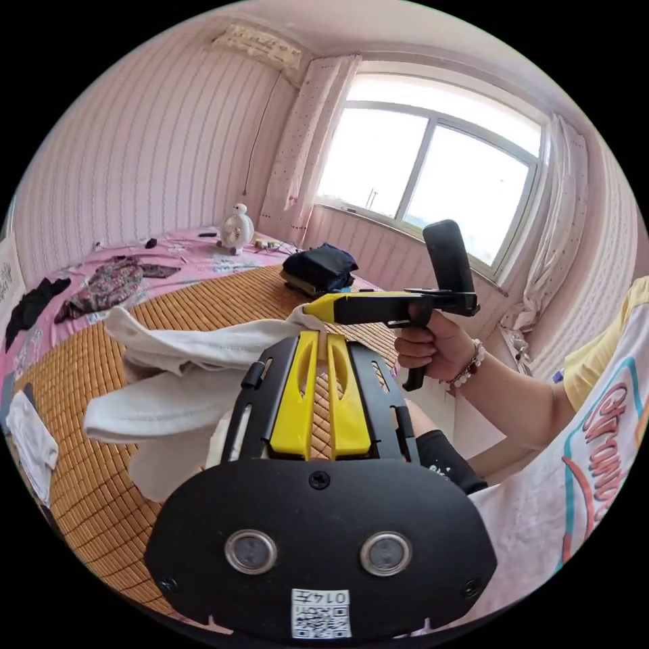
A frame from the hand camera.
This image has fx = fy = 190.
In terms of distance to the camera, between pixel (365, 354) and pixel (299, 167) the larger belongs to pixel (299, 167).
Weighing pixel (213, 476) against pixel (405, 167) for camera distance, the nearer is pixel (213, 476).
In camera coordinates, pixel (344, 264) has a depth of 778 mm.
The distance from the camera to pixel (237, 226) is 959 mm.
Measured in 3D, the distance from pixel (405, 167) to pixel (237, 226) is 1538 mm.
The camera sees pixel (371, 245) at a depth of 1602 mm.
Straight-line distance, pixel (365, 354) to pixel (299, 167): 2150 mm.
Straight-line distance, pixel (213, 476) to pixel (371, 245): 1809 mm.
